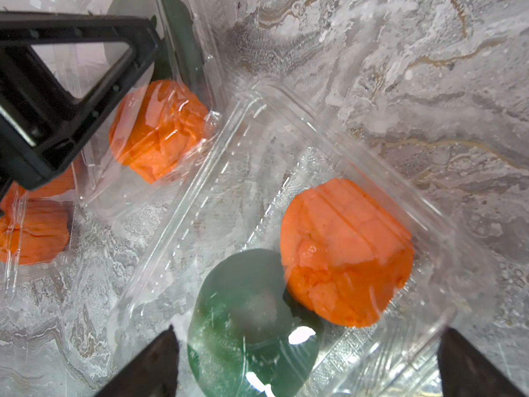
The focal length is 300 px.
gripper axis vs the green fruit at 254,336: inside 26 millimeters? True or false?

False

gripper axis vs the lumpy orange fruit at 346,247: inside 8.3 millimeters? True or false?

False

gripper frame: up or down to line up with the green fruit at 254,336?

Down

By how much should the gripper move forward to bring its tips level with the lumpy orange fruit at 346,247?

About 35 millimeters

